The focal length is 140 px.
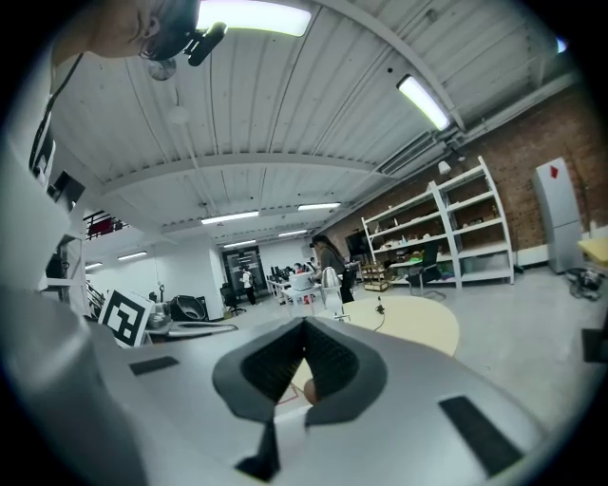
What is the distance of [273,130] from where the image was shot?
59.00 inches

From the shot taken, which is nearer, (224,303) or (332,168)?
(332,168)

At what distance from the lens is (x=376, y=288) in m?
3.32

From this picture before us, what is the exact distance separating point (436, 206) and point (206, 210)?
4981 mm

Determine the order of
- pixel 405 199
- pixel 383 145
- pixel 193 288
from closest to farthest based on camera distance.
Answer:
pixel 383 145, pixel 405 199, pixel 193 288

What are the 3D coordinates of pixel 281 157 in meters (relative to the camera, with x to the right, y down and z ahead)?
(-0.351, -1.309, 1.922)

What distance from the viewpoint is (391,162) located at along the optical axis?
2.40 meters

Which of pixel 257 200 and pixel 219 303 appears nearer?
pixel 257 200

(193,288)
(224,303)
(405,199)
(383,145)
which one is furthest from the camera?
(224,303)

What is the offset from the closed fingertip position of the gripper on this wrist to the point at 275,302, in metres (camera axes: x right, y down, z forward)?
(-1.023, 1.969, 4.679)

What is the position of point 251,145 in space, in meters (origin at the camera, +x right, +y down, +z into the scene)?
(-0.726, -1.337, 1.636)

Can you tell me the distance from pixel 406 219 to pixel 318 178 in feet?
7.69

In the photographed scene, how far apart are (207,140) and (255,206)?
2.14 m

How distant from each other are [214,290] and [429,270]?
210.77 inches

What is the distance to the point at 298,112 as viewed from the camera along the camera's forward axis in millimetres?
1315

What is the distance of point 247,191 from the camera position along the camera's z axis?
2.67 meters

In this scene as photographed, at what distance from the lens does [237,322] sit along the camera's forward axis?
344.2cm

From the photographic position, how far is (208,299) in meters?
3.77

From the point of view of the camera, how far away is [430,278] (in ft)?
5.87

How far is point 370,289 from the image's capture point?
3580 mm

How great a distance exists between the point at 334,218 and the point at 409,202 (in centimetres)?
298.7

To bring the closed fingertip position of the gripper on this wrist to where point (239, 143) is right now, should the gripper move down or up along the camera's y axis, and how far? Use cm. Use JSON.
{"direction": "up", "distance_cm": 137.4}

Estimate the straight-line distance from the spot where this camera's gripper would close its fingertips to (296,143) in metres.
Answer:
2.30

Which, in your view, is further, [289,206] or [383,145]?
[289,206]

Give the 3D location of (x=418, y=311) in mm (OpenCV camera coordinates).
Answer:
(668, 396, 672)

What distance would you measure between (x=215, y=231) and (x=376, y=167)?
471.8cm

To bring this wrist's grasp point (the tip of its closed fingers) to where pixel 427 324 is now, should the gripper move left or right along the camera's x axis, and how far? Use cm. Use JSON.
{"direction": "right", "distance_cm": 61.4}
